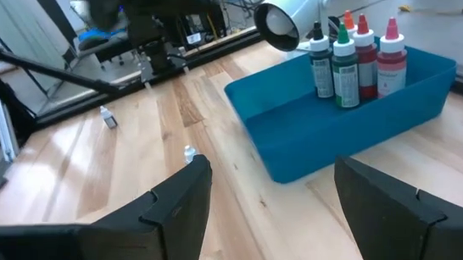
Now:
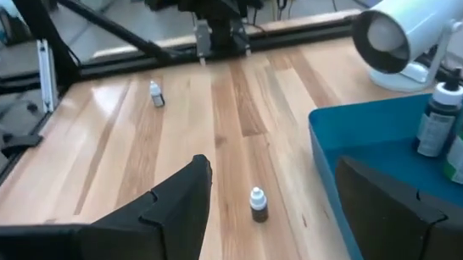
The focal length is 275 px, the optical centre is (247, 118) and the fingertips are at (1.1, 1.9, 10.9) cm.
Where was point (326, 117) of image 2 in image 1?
[241, 87]
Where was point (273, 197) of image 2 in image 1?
[210, 159]
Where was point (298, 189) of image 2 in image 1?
[230, 148]
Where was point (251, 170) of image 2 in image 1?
[192, 147]
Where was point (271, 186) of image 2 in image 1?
[209, 153]
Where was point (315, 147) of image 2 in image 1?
[236, 113]
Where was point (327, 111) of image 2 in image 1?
[240, 82]
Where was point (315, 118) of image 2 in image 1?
[230, 90]
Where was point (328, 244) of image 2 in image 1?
[255, 175]
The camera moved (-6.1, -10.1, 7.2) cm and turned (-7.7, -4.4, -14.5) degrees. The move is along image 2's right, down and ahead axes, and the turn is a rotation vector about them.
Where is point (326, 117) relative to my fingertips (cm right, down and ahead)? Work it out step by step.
Same point in image 1: (241, 87)
Lens distortion: small
With the camera's turn undone = (241, 87) rotated by (7.7, 4.4, 14.5) degrees = (275, 51)
Disparity in y = 51 - 117 = -66 px
Pixels from centre = 51 - 118 = -67 px
Depth = (focal length · move down - pixels from centre · move ahead) / disparity = (275 · (-10.1) - (-67) · 7.2) / (-66) = (-2777.5 - (-482.4)) / (-66) = -2295.1 / (-66) = 34.8 cm
Right of the camera = (x - centre x) · depth / focal length = (326 - 247) · 34.8 / 275 = 10.0 cm
Down from the camera = (y - centre y) · depth / focal length = (117 - 118) · 34.8 / 275 = -0.1 cm
Offset = (right, down, depth) - fingertips = (10.0, -0.1, 34.8) - (1.1, 1.9, 10.9) = (8.9, -2.0, 23.9) cm
Between the fingers? no
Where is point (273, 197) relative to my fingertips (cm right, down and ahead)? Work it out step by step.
Same point in image 1: (210, 159)
Lens distortion: small
With the camera's turn undone = (210, 159) rotated by (7.7, 4.4, 14.5) degrees = (227, 114)
Disparity in y = 114 - 197 = -83 px
Pixels from centre = 114 - 118 = -4 px
Depth = (focal length · move down - pixels from centre · move ahead) / disparity = (275 · (-10.1) - (-4) · 7.2) / (-83) = (-2777.5 - (-28.8)) / (-83) = -2748.7 / (-83) = 33.1 cm
Right of the camera = (x - centre x) · depth / focal length = (273 - 247) · 33.1 / 275 = 3.1 cm
Down from the camera = (y - centre y) · depth / focal length = (197 - 118) · 33.1 / 275 = 9.5 cm
Offset = (right, down, depth) - fingertips = (3.1, 9.5, 33.1) - (1.1, 1.9, 10.9) = (2.0, 7.6, 22.2) cm
Between the fingers? no
